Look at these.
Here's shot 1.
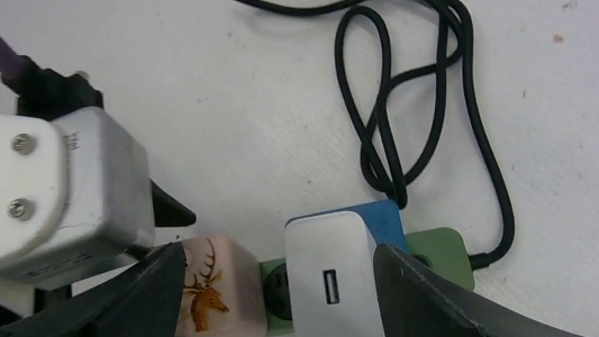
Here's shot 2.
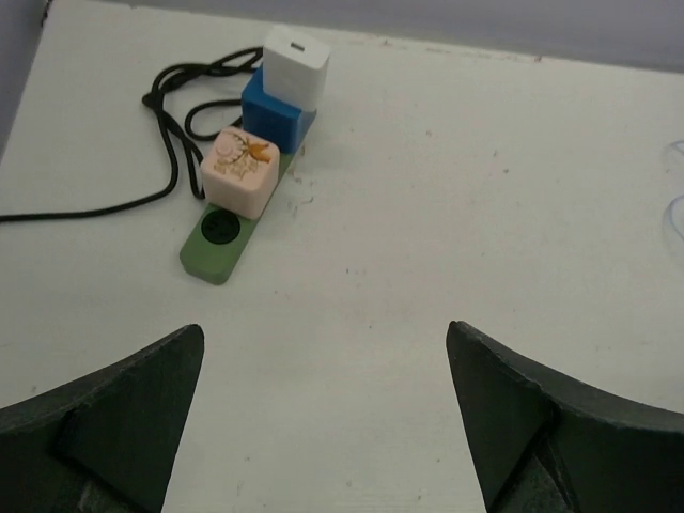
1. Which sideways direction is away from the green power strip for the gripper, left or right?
Right
